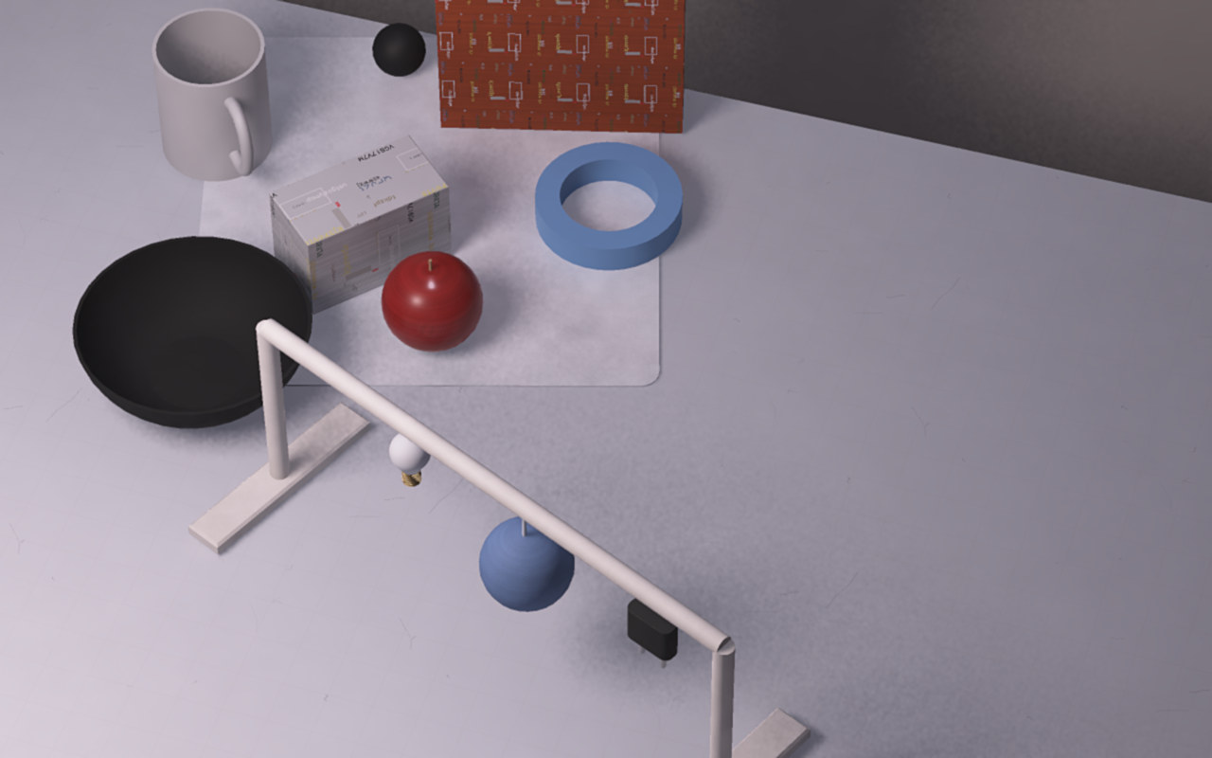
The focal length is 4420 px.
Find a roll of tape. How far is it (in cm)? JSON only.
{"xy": [614, 243], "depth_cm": 337.5}
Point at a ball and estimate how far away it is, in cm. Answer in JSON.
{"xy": [399, 49], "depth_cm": 349.5}
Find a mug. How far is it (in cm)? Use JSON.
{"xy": [212, 94], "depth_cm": 337.9}
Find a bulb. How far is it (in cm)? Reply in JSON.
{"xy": [408, 460], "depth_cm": 307.0}
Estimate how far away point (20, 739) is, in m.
3.100
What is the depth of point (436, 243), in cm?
337.9
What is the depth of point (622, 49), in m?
3.416
